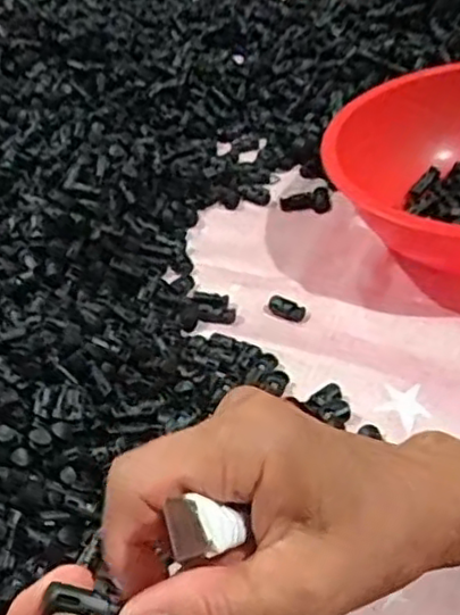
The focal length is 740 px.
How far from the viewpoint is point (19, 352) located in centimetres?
48.3

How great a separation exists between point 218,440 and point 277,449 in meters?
0.018

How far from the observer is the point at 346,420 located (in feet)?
1.509

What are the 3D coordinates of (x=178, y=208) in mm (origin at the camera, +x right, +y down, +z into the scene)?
(-44, -77, 646)

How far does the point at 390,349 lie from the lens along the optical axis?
1.656ft

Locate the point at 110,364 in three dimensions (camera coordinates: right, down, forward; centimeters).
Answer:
(-7.7, 3.8, 47.8)

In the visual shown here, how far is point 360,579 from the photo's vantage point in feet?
0.725

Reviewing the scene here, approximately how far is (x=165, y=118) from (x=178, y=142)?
0.033 metres

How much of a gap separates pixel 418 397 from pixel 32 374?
0.244m

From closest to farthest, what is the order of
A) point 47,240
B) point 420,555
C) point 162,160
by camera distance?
point 420,555
point 47,240
point 162,160

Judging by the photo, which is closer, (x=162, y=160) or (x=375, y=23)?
(x=162, y=160)

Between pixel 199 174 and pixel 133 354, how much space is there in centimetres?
24.4

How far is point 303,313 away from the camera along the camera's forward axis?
1.770ft

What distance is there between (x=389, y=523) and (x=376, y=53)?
0.582 meters

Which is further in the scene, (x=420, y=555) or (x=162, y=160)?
(x=162, y=160)

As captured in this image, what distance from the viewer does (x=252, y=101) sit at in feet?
2.565

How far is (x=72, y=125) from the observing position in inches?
26.27

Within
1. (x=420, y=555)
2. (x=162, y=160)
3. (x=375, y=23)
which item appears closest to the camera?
(x=420, y=555)

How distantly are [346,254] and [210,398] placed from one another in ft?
0.597

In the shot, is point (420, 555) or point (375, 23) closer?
point (420, 555)

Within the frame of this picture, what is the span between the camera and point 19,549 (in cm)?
38.0

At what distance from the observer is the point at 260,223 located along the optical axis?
64.5cm

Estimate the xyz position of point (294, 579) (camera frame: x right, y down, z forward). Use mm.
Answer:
(20, 81, 213)
